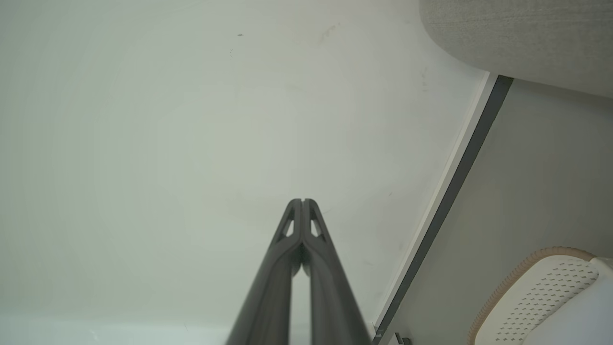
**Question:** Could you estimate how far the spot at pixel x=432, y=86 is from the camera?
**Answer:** In camera coordinates, the spot at pixel x=432, y=86 has a depth of 0.503 m.

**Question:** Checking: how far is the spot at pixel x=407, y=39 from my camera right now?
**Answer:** The spot at pixel x=407, y=39 sits 0.452 m from the camera.

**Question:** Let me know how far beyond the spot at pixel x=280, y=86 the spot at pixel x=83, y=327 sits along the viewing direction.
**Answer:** Measured from the camera, the spot at pixel x=83, y=327 sits behind the spot at pixel x=280, y=86 by 0.421 m.

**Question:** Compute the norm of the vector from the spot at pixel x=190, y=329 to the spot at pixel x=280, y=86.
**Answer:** The segment joining the spot at pixel x=190, y=329 and the spot at pixel x=280, y=86 has a length of 1.007 m.

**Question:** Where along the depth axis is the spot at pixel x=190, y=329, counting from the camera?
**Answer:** The distance from the camera to the spot at pixel x=190, y=329 is 0.948 m.

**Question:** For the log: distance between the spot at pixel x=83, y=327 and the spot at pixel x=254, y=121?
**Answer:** The 3D distance between the spot at pixel x=83, y=327 and the spot at pixel x=254, y=121 comes to 1.133 m.

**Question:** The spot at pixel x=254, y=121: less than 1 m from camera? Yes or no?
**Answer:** yes

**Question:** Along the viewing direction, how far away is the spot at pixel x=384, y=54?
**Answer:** The z-distance from the camera to the spot at pixel x=384, y=54 is 0.465 m.

